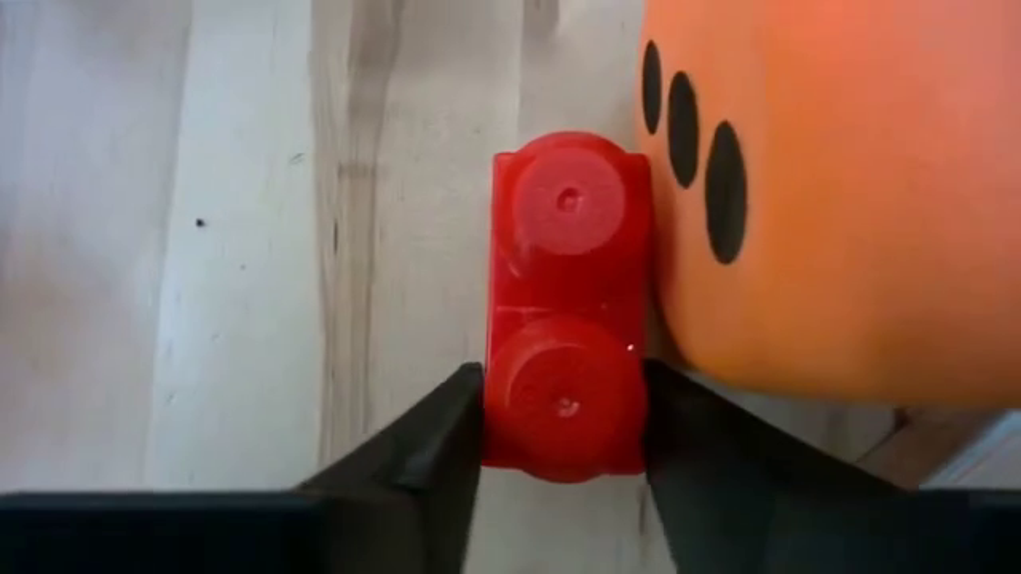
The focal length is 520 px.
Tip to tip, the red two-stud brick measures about 5.8cm.
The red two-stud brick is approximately 2.8cm in width.
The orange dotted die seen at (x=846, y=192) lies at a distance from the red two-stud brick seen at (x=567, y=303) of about 5.0cm.
